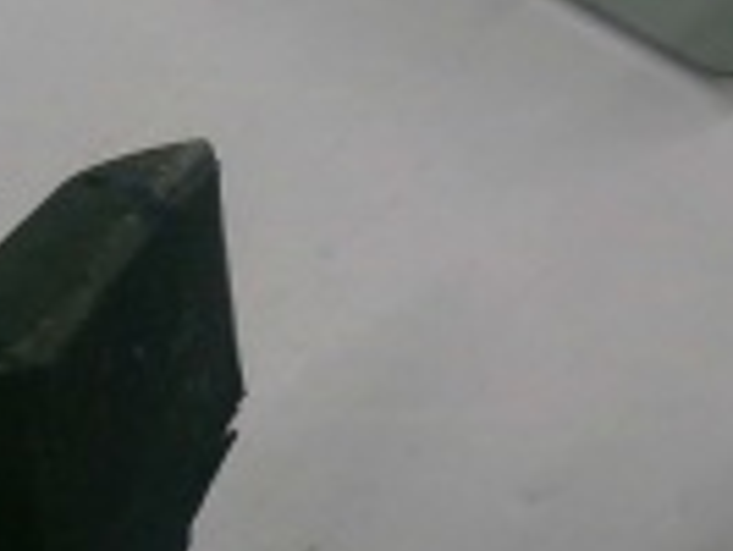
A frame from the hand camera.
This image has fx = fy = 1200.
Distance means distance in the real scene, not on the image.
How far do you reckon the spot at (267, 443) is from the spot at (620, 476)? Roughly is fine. 5 cm
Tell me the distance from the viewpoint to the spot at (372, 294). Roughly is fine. 17 cm
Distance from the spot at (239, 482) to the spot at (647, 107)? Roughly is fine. 8 cm
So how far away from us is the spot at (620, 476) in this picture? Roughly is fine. 15 cm
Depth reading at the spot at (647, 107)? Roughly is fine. 18 cm
